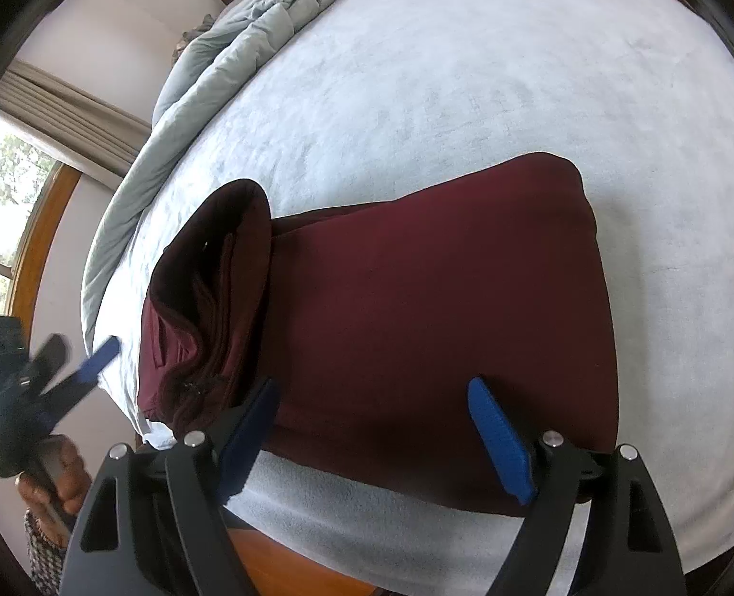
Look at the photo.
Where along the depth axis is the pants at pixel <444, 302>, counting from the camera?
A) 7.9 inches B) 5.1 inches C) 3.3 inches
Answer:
B) 5.1 inches
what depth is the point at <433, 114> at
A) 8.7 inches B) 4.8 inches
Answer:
A) 8.7 inches
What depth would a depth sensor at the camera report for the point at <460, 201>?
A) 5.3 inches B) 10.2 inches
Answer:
A) 5.3 inches
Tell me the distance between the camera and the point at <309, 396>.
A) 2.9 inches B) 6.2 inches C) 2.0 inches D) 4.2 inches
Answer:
B) 6.2 inches
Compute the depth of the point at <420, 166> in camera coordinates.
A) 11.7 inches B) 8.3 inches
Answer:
B) 8.3 inches
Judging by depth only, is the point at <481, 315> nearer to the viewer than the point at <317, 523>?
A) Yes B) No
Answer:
A) Yes
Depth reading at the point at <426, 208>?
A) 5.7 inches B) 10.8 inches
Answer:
A) 5.7 inches
